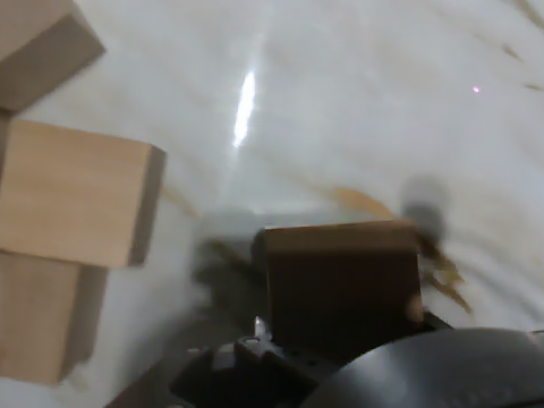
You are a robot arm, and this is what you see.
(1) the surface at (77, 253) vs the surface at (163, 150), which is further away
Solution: the surface at (163, 150)
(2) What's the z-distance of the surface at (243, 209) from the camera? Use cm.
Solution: 28.6 centimeters
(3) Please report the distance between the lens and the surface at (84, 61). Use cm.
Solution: 26.6 centimeters
